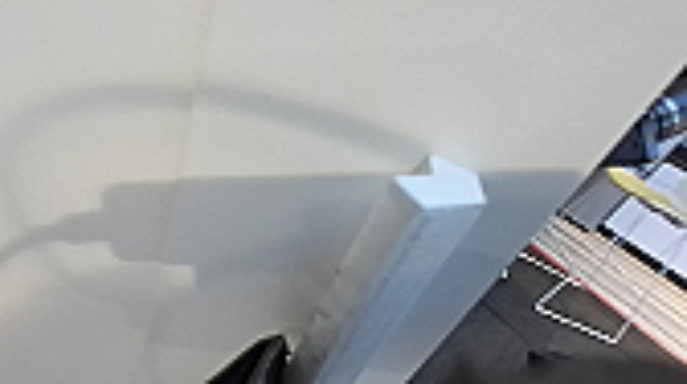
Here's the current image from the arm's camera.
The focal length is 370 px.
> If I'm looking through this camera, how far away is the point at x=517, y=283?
Looks like 220.8 cm.
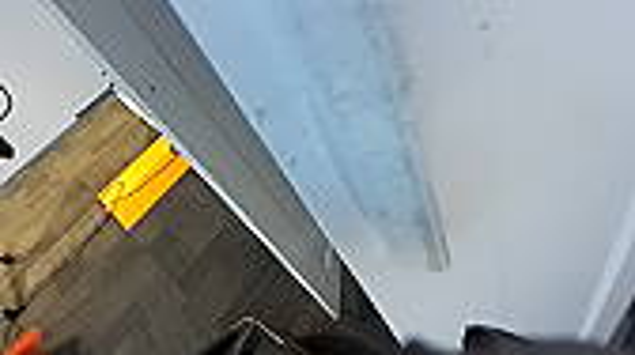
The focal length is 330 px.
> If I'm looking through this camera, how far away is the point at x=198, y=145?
Looks like 56.7 cm.
